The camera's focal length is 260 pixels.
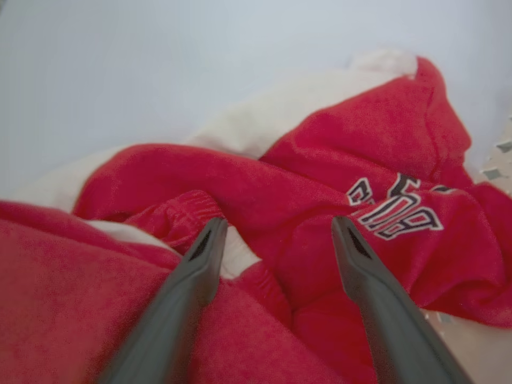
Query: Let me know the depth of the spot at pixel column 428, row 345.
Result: Roughly 5.4 centimeters
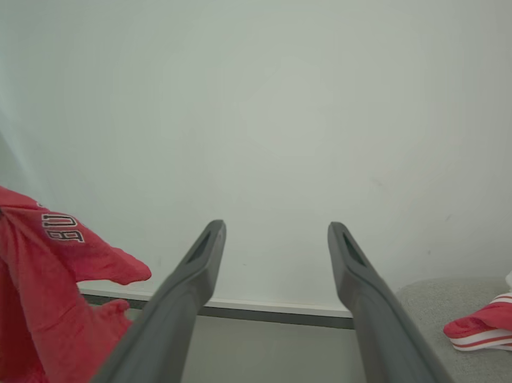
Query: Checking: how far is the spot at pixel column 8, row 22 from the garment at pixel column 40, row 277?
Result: Roughly 79.4 centimeters
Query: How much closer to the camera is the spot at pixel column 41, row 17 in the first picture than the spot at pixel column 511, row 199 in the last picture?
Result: 39.7 centimeters
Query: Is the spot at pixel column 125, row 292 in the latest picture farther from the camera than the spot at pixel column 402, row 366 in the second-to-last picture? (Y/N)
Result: Y
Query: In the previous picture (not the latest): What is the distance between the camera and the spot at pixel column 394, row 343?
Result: Roughly 5.8 centimeters
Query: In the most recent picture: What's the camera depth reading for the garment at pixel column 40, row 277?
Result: Roughly 20.5 centimeters
